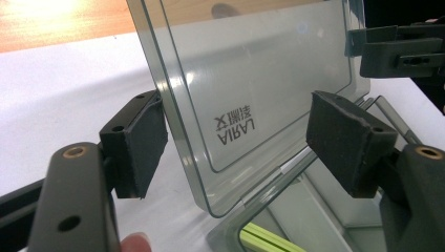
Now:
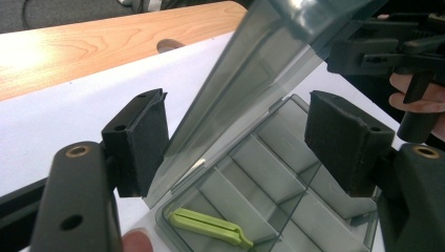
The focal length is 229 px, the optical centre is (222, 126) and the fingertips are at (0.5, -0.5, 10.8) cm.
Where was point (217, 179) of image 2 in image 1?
[297, 192]
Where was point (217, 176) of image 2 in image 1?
[298, 190]
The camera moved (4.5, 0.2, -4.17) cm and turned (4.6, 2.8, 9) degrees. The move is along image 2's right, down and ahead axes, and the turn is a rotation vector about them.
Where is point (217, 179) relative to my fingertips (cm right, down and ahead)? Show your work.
Same point in image 1: (297, 192)
Lens distortion: small
Without the rotation = (297, 192) rotated by (-4.6, -2.8, -9) degrees = (297, 199)
Parallax in x = 297 − 217 = 80 px
Pixels from centre = 297 − 222 = 75 px
Depth = (focal length × move right − pixels from centre × move ahead) / parallax = (229 × 4.5 − 75 × (-4.17)) / 80 = (1030.5 − (-312.75)) / 80 = 1343.25 / 80 = 16.8 cm
Right of the camera = (x − centre x) × depth / focal length = (217 − 222) × 16.8 / 229 = -0.4 cm
Down from the camera = (y − centre y) × depth / focal length = (179 − 126) × 16.8 / 229 = 3.9 cm
From the fingertips = (right, down, depth) − fingertips = (-0.4, 3.9, 16.8) − (0.5, -0.5, 10.8) = (-0.9, 4.4, 6.0) cm
Between the fingers? no
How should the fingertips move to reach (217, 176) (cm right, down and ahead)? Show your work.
Same point in image 1: (298, 190)
Lens distortion: small
Without the rotation = (298, 190) rotated by (-4.6, -2.8, -9) degrees = (298, 197)
Parallax in x = 298 − 217 = 81 px
Pixels from centre = 298 − 222 = 76 px
Depth = (focal length × move right − pixels from centre × move ahead) / parallax = (229 × 4.5 − 76 × (-4.17)) / 81 = (1030.5 − (-316.92)) / 81 = 1347.42 / 81 = 16.6 cm
Right of the camera = (x − centre x) × depth / focal length = (217 − 222) × 16.6 / 229 = -0.4 cm
Down from the camera = (y − centre y) × depth / focal length = (176 − 126) × 16.6 / 229 = 3.6 cm
From the fingertips = (right, down, depth) − fingertips = (-0.4, 3.6, 16.6) − (0.5, -0.5, 10.8) = (-0.9, 4.1, 5.8) cm
Between the fingers? no
